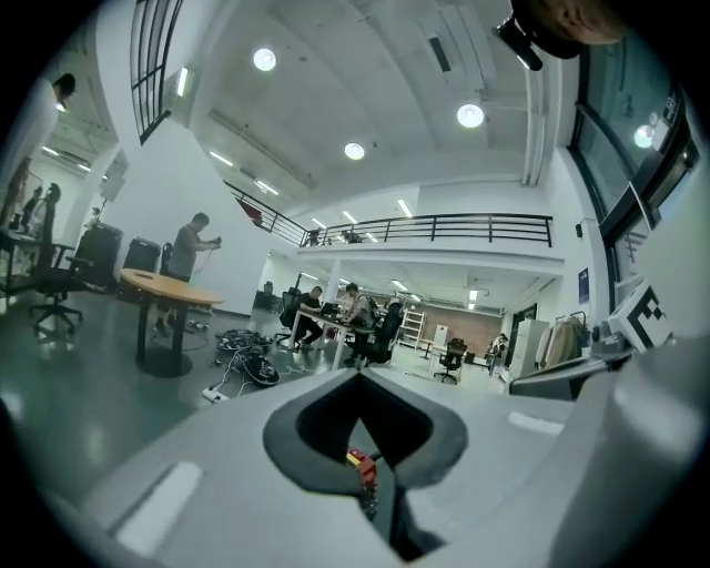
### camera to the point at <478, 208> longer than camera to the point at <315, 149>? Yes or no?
No

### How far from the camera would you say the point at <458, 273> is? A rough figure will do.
Approx. 353cm

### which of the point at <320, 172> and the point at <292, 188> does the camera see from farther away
The point at <292, 188>

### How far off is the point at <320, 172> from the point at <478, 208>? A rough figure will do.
Approx. 570cm

